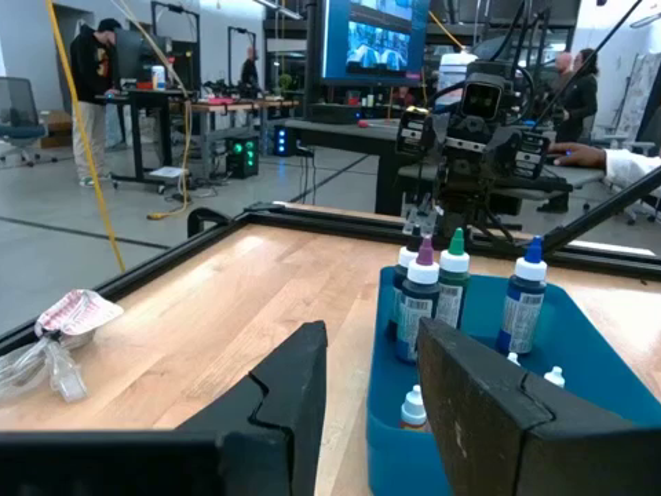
Of pixel (232, 80) and pixel (605, 312), the more remote from the camera is pixel (232, 80).
Straight-line distance, pixel (232, 80) to pixel (605, 312): four hundred thirty-one centimetres.
In this photo, of pixel (361, 283) and pixel (232, 59), the one closer to the camera is pixel (361, 283).
Pixel (409, 182) appears at a camera distance of one hundred eight centimetres.
In the depth comparison of pixel (44, 352) and pixel (459, 345), the closer one is pixel (459, 345).
distance from pixel (409, 182) to pixel (361, 283) is roughly fifty-six centimetres
